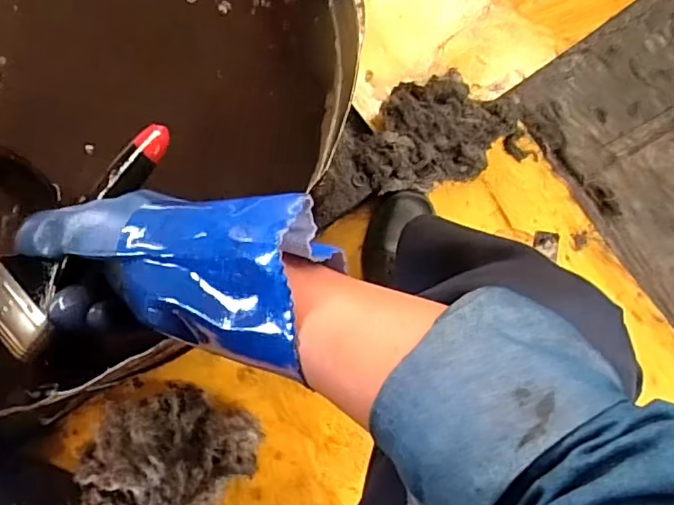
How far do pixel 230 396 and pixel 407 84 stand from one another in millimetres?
478

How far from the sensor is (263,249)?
0.273m

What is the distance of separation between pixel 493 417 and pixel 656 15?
85.2 centimetres

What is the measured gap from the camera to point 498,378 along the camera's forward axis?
24.1cm

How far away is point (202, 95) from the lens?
1.517 ft

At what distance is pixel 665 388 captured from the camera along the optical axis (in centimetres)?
73.0

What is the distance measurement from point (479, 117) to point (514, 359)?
557mm

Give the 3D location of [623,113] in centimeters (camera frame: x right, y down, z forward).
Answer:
(40.9, -19.8, 80.7)

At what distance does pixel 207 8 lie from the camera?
1.539 feet

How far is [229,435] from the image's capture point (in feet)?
2.193

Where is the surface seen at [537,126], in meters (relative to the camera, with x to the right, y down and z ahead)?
(0.282, -0.177, 0.792)

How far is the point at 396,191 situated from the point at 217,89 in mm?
330

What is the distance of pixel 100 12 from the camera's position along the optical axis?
45.7 cm

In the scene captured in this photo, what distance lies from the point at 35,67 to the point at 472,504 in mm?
446

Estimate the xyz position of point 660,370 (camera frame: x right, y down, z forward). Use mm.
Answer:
(419, 153, 734)

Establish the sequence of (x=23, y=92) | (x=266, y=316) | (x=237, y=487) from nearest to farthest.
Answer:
(x=266, y=316) → (x=23, y=92) → (x=237, y=487)

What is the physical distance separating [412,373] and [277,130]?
272mm

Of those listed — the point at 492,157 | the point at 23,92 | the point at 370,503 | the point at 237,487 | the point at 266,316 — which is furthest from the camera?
the point at 492,157

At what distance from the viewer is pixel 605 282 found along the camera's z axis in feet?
2.525

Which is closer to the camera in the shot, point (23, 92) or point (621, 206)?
point (23, 92)

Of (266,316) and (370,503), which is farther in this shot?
(370,503)

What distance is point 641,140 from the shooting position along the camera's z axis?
81.1cm
